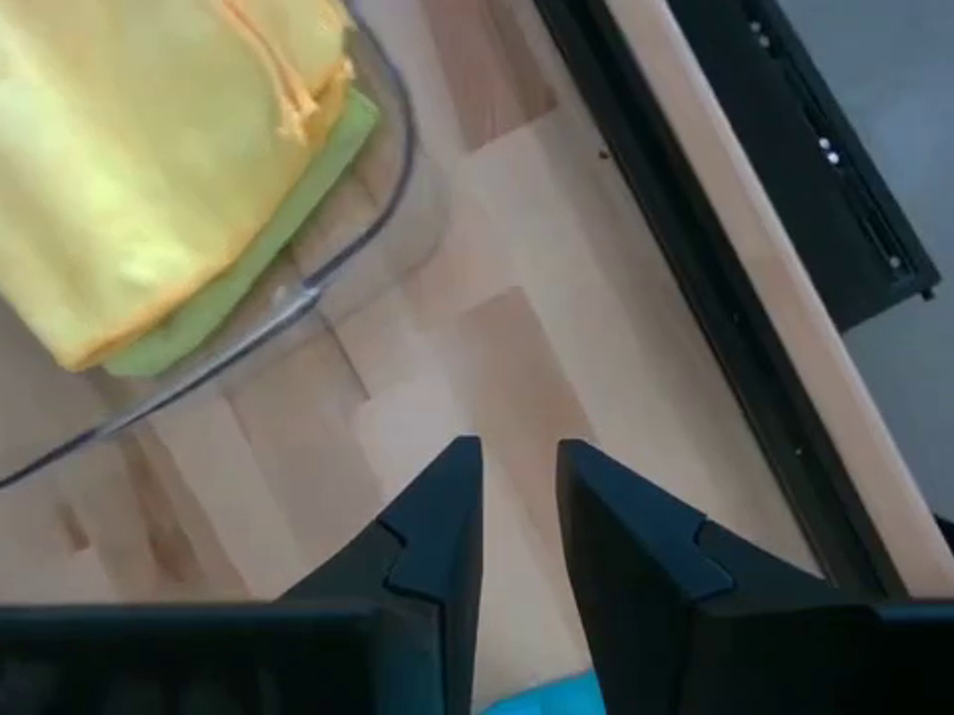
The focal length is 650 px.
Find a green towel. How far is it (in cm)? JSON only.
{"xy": [195, 318], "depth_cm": 24.4}
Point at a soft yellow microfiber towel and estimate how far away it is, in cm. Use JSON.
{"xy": [94, 130], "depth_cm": 20.2}
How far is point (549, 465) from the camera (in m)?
0.253
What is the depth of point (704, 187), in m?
0.227
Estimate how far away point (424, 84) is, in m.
0.255
